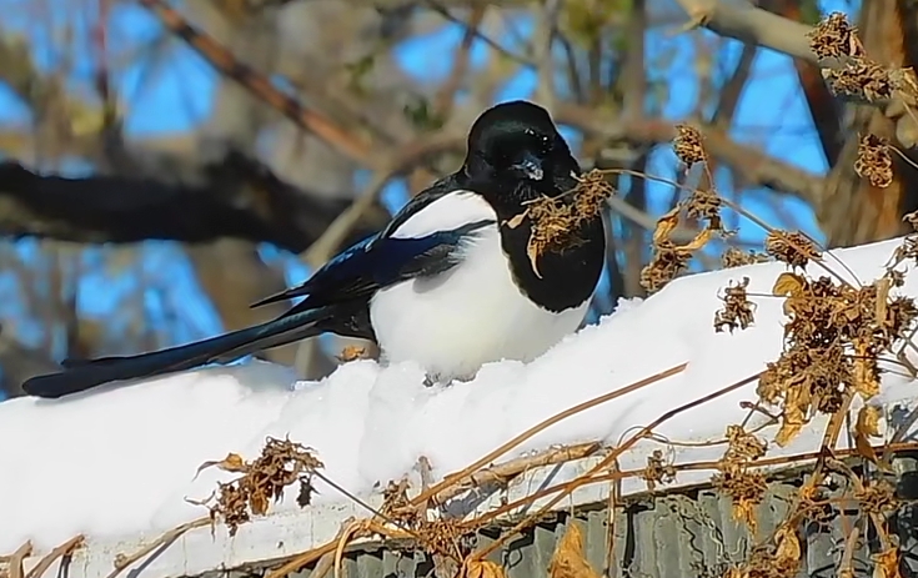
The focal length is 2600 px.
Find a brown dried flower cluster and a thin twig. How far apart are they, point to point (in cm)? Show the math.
Brown dried flower cluster: at (672, 220), depth ~ 142.2 cm
Thin twig: at (610, 462), depth ~ 137.3 cm
Offset in the image plane ~ 13.4 cm
Depth offset = 142.2 - 137.3 = 4.9 cm
Straight-line distance = sqrt(offset in the image plane**2 + depth offset**2) = sqrt(13.4**2 + 4.9**2) = 14.3 cm
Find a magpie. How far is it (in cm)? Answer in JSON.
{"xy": [427, 275], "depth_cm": 190.4}
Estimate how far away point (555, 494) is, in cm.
139.8
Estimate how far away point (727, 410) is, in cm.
136.4
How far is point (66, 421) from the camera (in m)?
1.67
